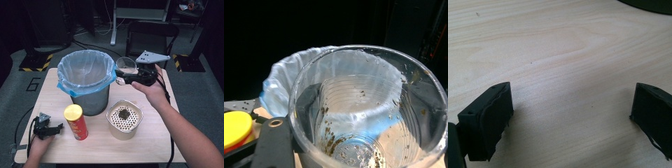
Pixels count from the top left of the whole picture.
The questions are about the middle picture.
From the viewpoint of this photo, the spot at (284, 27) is 1.22 m away.
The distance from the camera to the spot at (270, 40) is 1.21 m.
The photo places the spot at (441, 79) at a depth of 1.64 m.
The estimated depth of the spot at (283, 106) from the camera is 0.25 m.
